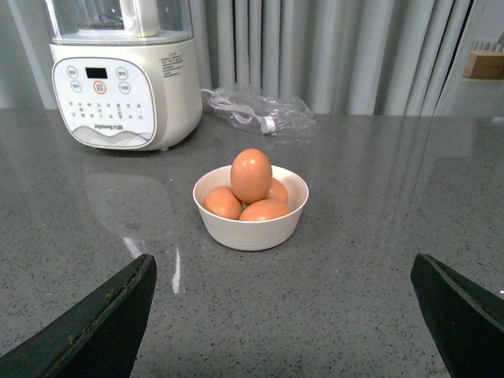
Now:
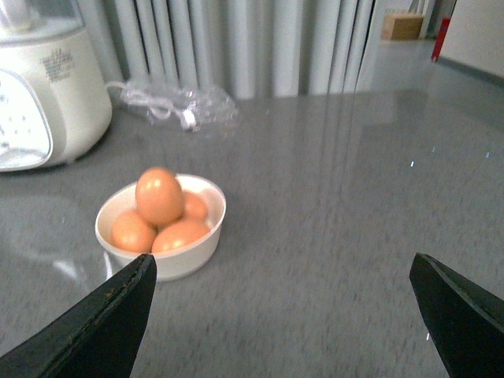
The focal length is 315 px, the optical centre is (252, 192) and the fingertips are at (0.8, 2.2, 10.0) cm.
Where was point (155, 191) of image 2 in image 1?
[250, 168]
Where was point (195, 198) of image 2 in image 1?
[279, 185]
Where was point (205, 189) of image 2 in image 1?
[288, 178]
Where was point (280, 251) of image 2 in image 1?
[355, 243]
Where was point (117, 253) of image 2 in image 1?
[211, 216]
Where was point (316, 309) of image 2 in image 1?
[390, 296]
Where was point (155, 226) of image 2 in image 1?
[242, 202]
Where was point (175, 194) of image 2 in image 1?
[266, 173]
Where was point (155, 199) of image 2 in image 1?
[249, 175]
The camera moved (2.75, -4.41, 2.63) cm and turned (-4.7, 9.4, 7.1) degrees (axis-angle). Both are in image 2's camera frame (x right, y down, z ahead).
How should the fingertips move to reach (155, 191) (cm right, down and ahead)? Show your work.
Match in image 1: (250, 168)
Lens distortion: small
With the camera's turn undone = (250, 168) rotated by (4.7, -9.4, -7.1) degrees = (193, 145)
Disparity in y = 145 - 191 = -46 px
Pixels from centre = 145 - 192 = -47 px
Depth = (focal length · move down - pixels from centre · move ahead) / disparity = (315 · (-4.41) - (-47) · 2.63) / (-46) = (-1389.15 - (-123.61)) / (-46) = -1265.54 / (-46) = 27.5 cm
Right of the camera = (x - centre x) · depth / focal length = (155 - 252) · 27.5 / 315 = -8.5 cm
Down from the camera = (y - centre y) · depth / focal length = (191 - 192) · 27.5 / 315 = -0.1 cm
Offset = (right, down, depth) - fingertips = (-8.5, -0.1, 27.5) - (0.8, 2.2, 10.0) = (-9.3, -2.3, 17.5) cm
Would the fingertips close on that exact spot? no
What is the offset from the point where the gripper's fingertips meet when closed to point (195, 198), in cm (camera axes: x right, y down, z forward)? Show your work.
Match in image 1: (279, 185)
Lens distortion: small
With the camera's turn undone = (279, 185) rotated by (4.7, -9.4, -7.1) degrees = (225, 159)
Disparity in y = 159 - 198 = -39 px
Pixels from centre = 159 - 192 = -33 px
Depth = (focal length · move down - pixels from centre · move ahead) / disparity = (315 · (-4.41) - (-33) · 2.63) / (-39) = (-1389.15 - (-86.79)) / (-39) = -1302.36 / (-39) = 33.4 cm
Right of the camera = (x - centre x) · depth / focal length = (195 - 252) · 33.4 / 315 = -6.0 cm
Down from the camera = (y - centre y) · depth / focal length = (198 - 192) · 33.4 / 315 = 0.6 cm
Offset = (right, down, depth) - fingertips = (-6.0, 0.6, 33.4) - (0.8, 2.2, 10.0) = (-6.8, -1.6, 23.4) cm
Would the fingertips close on that exact spot? no
